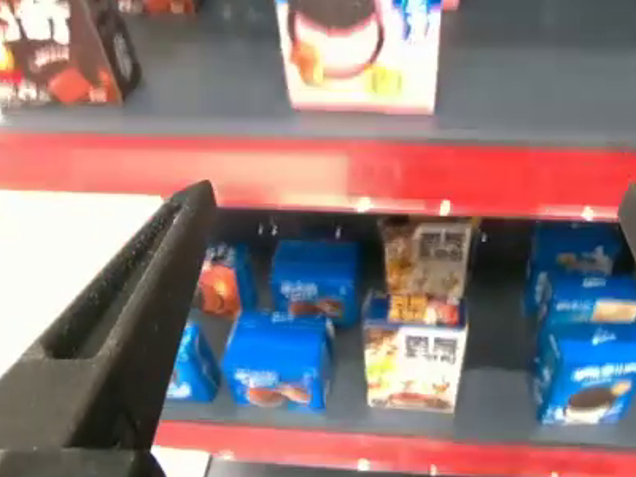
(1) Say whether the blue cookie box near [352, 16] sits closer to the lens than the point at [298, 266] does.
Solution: yes
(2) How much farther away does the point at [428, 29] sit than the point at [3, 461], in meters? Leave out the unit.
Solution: 0.22
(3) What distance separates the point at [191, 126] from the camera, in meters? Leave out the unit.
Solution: 0.33
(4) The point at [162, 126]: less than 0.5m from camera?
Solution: yes
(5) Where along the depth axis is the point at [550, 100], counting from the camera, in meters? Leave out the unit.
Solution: 0.32
